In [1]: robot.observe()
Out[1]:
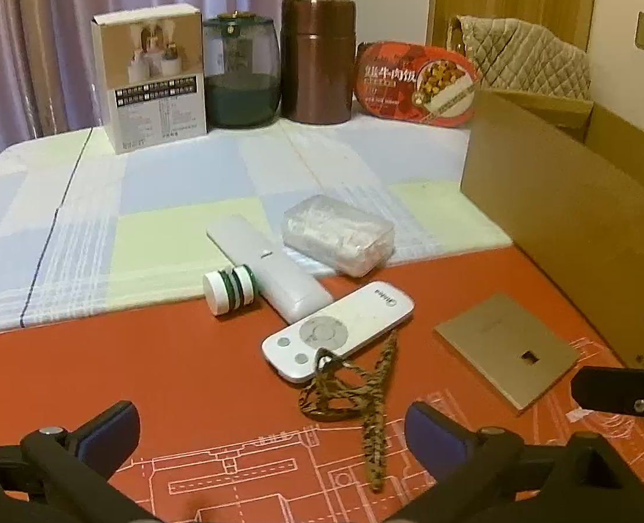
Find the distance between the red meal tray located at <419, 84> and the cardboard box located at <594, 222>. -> 423 mm
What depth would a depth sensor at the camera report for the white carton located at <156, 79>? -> 495 mm
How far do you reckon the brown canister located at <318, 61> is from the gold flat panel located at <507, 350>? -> 472 mm
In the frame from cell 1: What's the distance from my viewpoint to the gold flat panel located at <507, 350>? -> 285 mm
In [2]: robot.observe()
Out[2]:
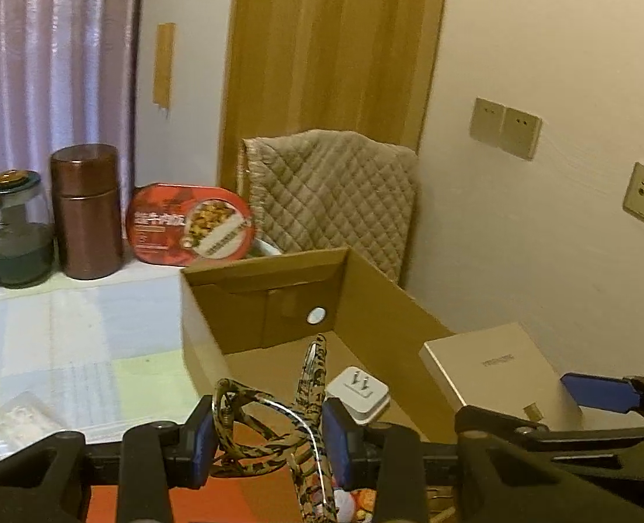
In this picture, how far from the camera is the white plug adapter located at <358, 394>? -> 449 mm
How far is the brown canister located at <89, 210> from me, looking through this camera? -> 566 mm
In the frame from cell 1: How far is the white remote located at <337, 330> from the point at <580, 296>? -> 221 mm
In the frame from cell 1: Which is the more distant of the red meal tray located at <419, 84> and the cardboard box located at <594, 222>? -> the red meal tray
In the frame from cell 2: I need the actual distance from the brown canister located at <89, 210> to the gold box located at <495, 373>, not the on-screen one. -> 567 mm
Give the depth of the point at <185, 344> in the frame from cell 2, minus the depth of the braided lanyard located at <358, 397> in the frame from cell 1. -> 216 mm
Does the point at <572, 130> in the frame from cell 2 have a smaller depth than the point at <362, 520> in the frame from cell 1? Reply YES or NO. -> NO
